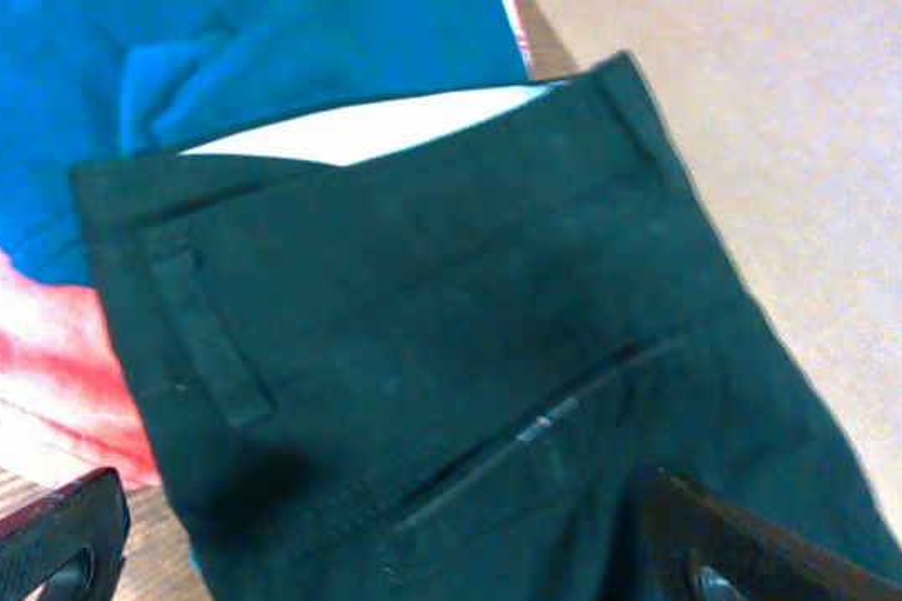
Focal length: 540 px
For alignment with the blue garment located at (25, 85), how should the TCP move sideways and vertically in the tool frame? Give it in mm. Answer in JSON. Use signs: + is left and up.
Answer:
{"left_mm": 102, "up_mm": 63}
The black garment located at (441, 333) right of the gripper? Answer in JSON.
Answer:
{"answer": true}
How far must you still advance to be level with the black garment located at (441, 333)? Give it in mm. Answer in JSON.
Answer:
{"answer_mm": 71}
How far forward, along the gripper's axis, is the blue garment located at (25, 85) from the tips of the jaws? Give it in mm. Answer in JSON.
Answer:
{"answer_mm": 85}
